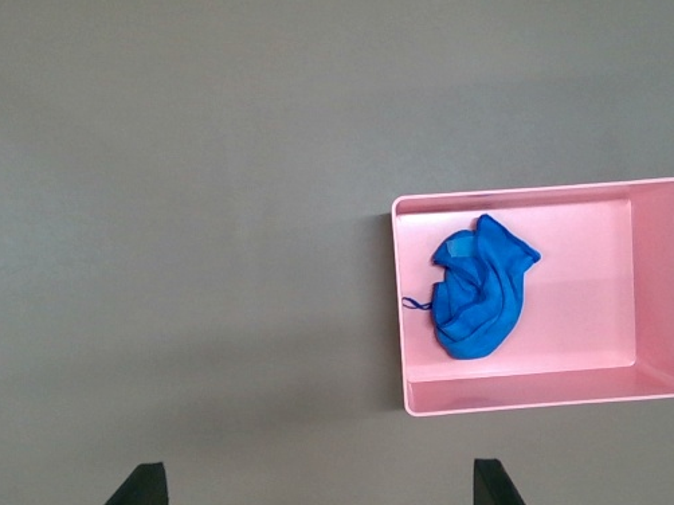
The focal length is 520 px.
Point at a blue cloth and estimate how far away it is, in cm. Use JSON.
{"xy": [478, 298], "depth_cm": 63.5}
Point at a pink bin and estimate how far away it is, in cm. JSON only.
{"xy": [600, 333], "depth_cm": 66.5}
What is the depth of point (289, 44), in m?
0.640
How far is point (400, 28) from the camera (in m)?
0.638
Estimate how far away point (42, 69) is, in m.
0.643
